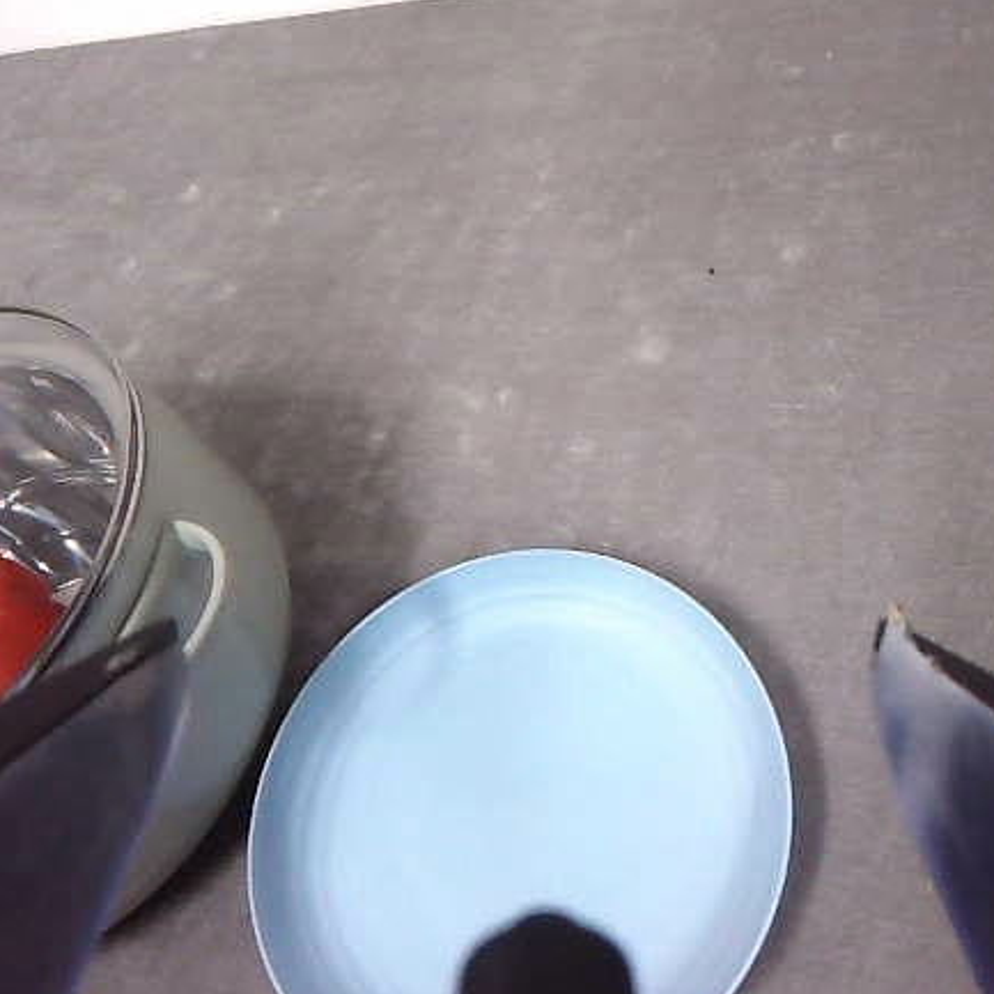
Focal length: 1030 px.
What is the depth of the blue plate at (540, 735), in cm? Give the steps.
Actual span: about 19.9 cm
Edge pixels: (262, 775), (788, 775)
Span in pixels = 788 - 262 = 526 px
Distance = focal length * actual span / span in pixels = 1030 * 19.9 / 526 = 39.0 cm
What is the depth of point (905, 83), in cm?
56.8
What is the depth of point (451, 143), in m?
0.656
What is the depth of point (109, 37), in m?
0.884
